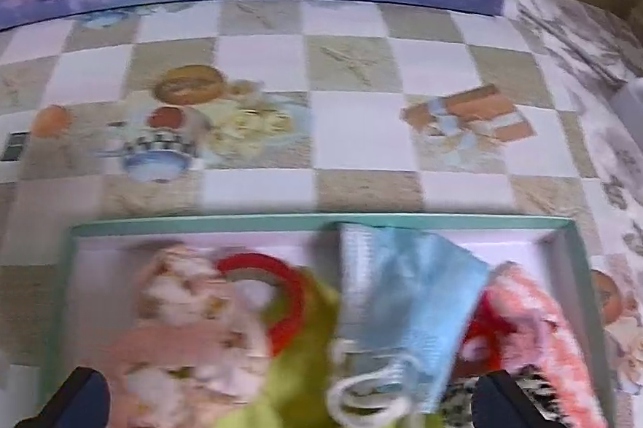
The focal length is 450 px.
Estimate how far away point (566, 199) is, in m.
0.269
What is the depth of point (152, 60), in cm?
30.6
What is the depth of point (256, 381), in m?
0.181
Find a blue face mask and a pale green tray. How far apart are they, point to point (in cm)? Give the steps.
Blue face mask: at (410, 288), depth ≈ 19.1 cm
Pale green tray: at (178, 226), depth ≈ 22.3 cm
Offset in the image plane ≈ 11.3 cm
Depth offset = 22.3 − 19.1 = 3.2 cm
Straight-line distance = √(offset in the image plane² + depth offset²) = √(11.3² + 3.2²) = 11.7 cm
